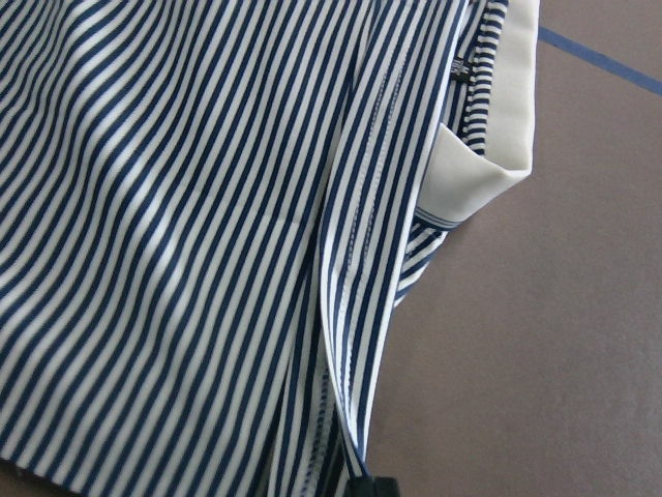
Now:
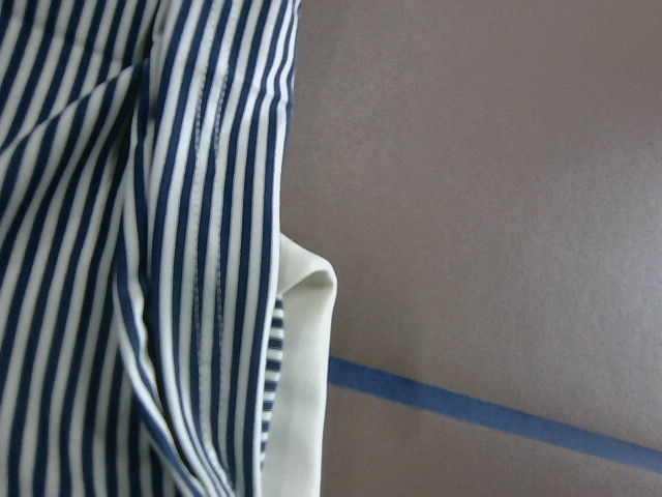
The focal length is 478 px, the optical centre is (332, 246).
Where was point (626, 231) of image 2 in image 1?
out of view
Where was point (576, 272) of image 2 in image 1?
out of view
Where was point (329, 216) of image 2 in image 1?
out of view
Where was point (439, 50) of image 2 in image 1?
out of view
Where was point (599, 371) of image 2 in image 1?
out of view
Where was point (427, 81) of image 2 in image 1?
out of view
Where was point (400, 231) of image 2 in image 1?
out of view
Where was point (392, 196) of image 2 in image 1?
out of view
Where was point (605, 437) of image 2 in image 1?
out of view
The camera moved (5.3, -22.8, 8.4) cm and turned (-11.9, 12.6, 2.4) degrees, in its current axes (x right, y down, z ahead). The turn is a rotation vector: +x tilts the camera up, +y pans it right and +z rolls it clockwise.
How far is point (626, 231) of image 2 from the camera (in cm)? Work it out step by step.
Match in image 1: out of view, so can't triangulate
Depth ≈ 24.5 cm
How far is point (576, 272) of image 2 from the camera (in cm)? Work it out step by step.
Match in image 1: out of view, so can't triangulate
Depth ≈ 22.8 cm
